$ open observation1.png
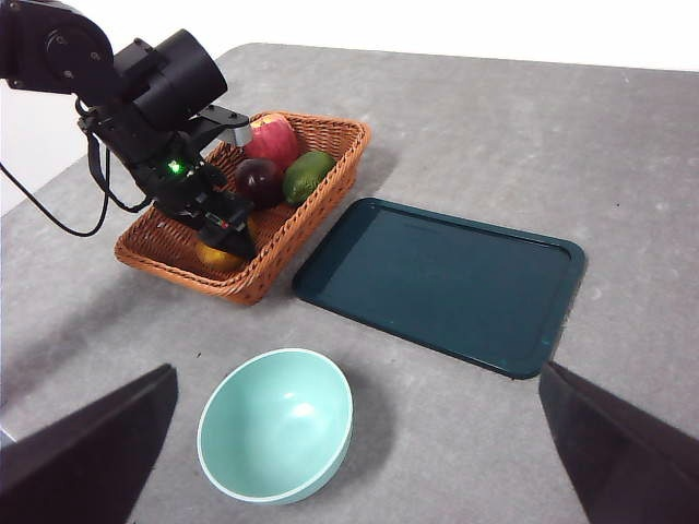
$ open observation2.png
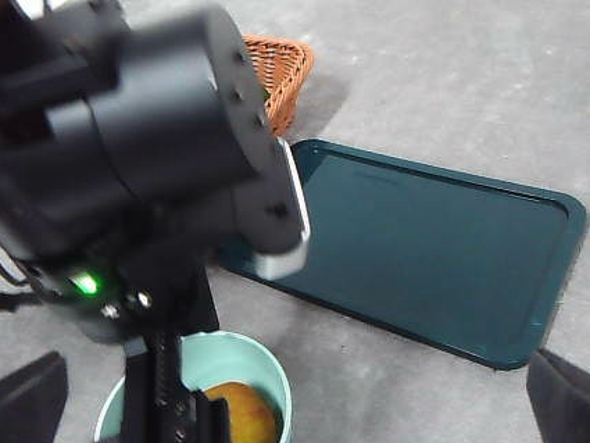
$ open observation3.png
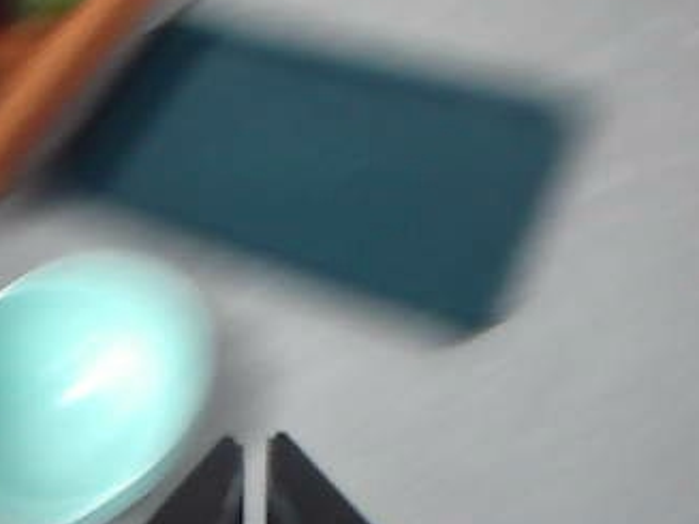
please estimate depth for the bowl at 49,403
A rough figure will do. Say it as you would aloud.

forty-five centimetres

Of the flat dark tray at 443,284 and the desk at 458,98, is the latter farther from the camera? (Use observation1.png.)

yep

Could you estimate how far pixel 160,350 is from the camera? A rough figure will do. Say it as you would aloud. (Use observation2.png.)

thirty centimetres

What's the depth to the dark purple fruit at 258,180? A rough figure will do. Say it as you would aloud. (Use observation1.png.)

fifty-eight centimetres

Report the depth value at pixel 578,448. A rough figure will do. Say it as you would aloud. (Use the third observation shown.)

forty-three centimetres

